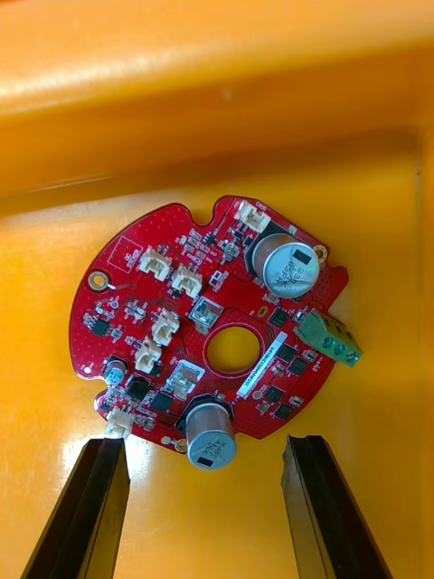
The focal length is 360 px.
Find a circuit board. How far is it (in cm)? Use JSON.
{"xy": [149, 312], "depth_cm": 11.2}
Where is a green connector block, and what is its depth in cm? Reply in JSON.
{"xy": [332, 338], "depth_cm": 10.9}
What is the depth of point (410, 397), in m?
0.132
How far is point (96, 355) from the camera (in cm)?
11.6
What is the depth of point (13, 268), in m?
0.124
